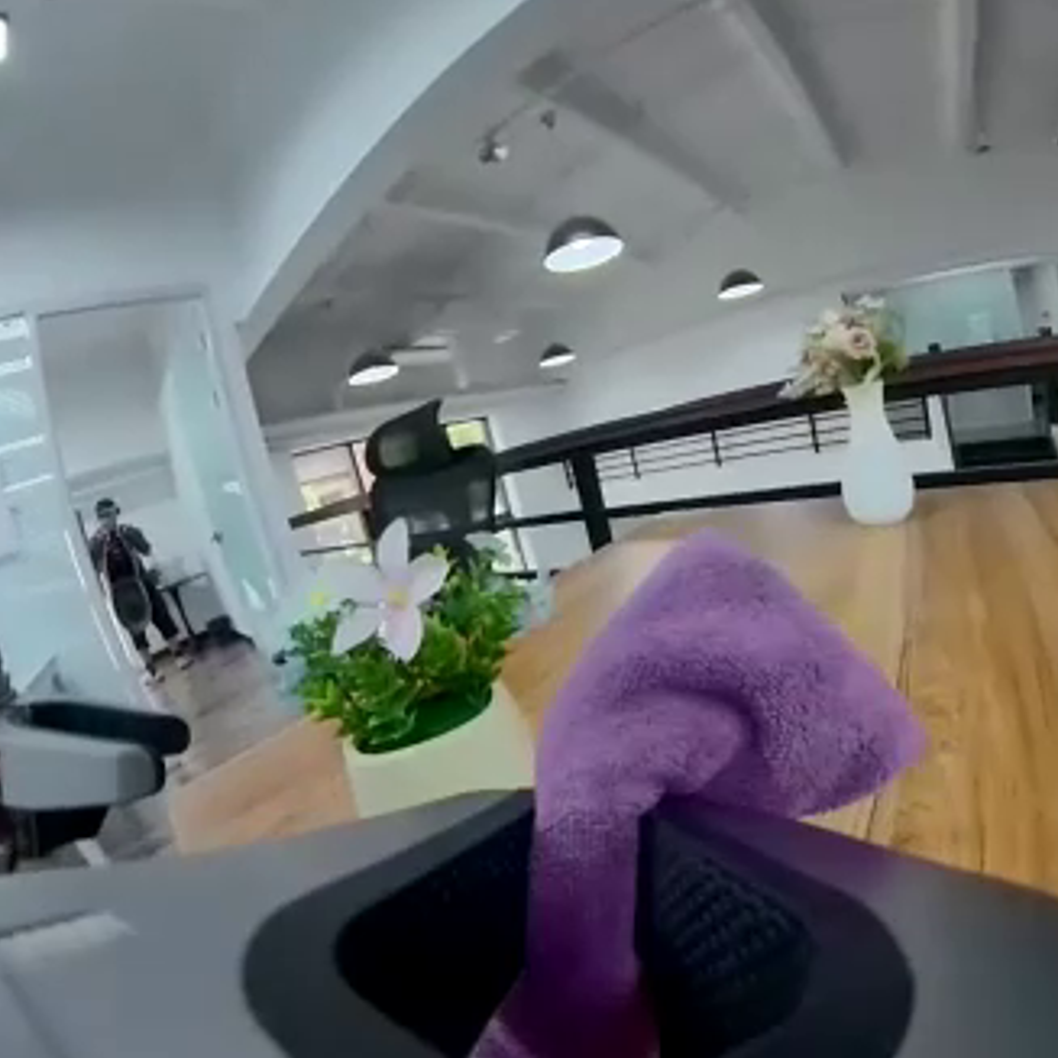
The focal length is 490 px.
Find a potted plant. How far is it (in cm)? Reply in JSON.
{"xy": [406, 713], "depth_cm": 27.1}
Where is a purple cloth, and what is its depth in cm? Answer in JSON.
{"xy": [716, 690], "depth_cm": 9.8}
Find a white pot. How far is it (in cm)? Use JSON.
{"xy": [486, 752], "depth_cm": 27.7}
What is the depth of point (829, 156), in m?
4.179
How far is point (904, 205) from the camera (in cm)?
420.5
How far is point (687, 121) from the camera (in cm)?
357.5
